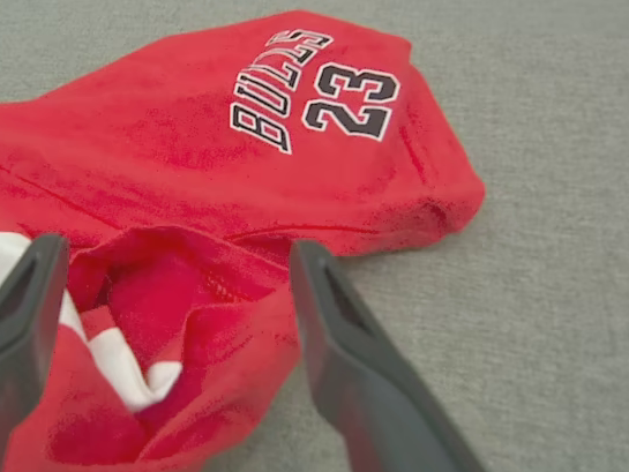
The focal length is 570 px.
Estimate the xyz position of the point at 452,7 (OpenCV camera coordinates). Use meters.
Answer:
(0.070, -0.118, 0.312)

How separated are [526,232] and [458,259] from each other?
27 millimetres

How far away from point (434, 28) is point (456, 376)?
18.2 centimetres

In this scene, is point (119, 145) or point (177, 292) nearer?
point (177, 292)

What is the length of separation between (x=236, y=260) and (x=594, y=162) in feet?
0.48

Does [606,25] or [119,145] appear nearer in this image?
[119,145]

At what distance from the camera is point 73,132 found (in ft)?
0.67

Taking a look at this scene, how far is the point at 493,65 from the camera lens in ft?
0.91

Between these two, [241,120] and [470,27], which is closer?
[241,120]

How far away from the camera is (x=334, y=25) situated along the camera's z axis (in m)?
0.24

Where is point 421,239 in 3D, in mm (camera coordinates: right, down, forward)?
(36, 1, 212)

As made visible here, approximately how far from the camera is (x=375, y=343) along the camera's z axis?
8.6cm

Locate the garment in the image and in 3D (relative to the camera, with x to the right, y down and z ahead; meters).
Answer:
[96, 194], at (-0.075, -0.015, 0.186)

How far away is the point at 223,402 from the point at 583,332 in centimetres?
12.0

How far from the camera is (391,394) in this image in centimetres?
7.8

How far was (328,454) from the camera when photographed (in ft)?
0.58

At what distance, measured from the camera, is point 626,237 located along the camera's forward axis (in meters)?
0.22

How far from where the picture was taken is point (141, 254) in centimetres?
17.8
